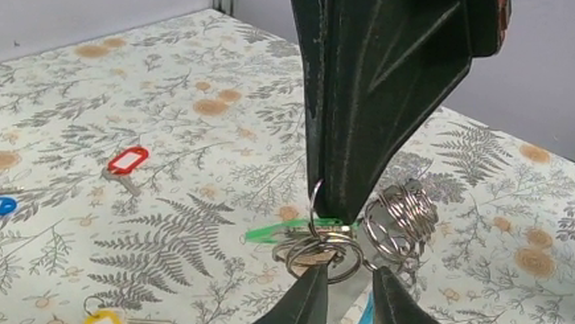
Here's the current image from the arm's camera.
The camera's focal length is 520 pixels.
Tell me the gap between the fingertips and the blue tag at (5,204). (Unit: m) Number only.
0.407
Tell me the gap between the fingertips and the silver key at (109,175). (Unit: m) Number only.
0.412
